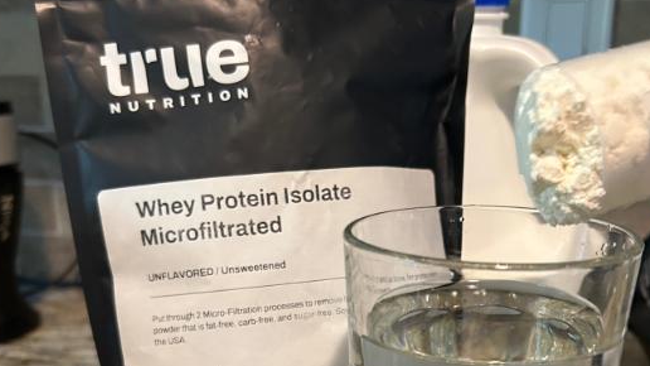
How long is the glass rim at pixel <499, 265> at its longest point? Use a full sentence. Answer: At its longest, the glass rim at pixel <499, 265> measures roughly 88 mm.
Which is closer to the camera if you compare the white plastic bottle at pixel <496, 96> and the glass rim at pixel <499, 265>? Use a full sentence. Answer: From the camera's viewpoint, the closer of the white plastic bottle at pixel <496, 96> and the glass rim at pixel <499, 265> is the glass rim.
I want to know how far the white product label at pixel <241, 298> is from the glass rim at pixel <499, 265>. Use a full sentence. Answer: The segment joining the white product label at pixel <241, 298> and the glass rim at pixel <499, 265> has a length of 97 mm.
